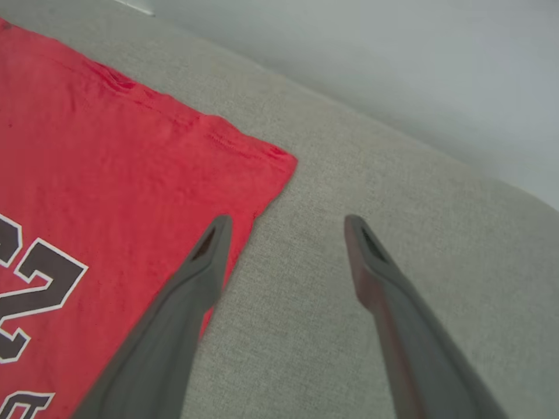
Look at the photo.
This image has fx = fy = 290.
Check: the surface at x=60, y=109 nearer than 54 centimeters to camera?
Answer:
yes
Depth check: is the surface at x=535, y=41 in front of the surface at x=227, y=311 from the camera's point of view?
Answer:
no
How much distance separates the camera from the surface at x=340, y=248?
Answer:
That's 23 centimeters.
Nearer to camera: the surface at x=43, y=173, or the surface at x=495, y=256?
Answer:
Going with the surface at x=43, y=173.
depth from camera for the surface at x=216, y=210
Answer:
Roughly 22 centimeters from the viewpoint.
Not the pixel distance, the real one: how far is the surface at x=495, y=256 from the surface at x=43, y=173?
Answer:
Close to 39 centimeters.
